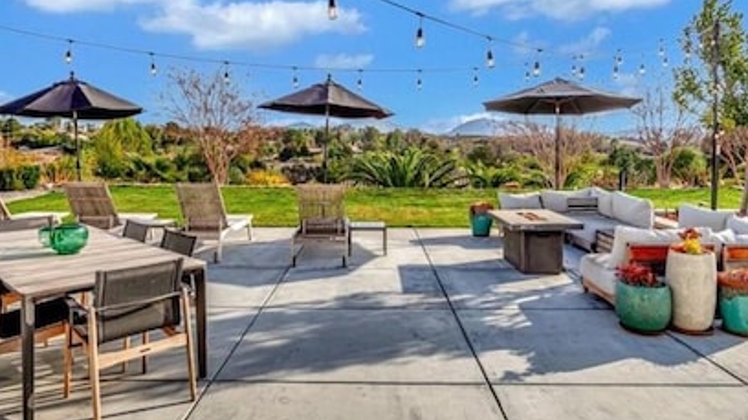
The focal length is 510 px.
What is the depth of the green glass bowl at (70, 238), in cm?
335.2
